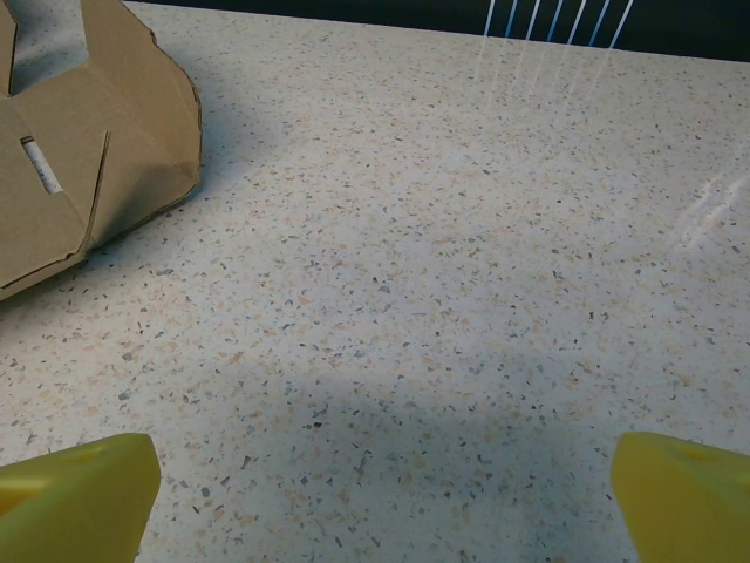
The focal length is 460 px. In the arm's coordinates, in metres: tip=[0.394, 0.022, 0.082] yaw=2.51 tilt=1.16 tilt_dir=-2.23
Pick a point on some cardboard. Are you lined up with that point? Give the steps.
Cardboard: at (113, 123)
Going straight down, the gripper lands at: (368, 535)
Error right in the image ≈ -0.158 m
Error up in the image ≈ 0.220 m
Image right, in the arm's axes = (cos(yaw), sin(yaw)) = (cos(2.51), sin(2.51)) = (-0.807, 0.590)
Image up, in the arm's axes = (-sin(yaw), cos(yaw)) = (-0.590, -0.807)
Move = error right × image right + error up × image up = -0.158 × (-0.807, 0.590) + 0.220 × (-0.590, -0.807) = (-0.002, -0.271) m
Target = tip + move = (0.394, 0.022) + (-0.002, -0.271) = (0.392, -0.249) m
Distance to move = √((-0.002)² + (-0.271)²) = 0.271 m
Lined up (within 0.02 m)? 0.271 ≥ 0.02, so no
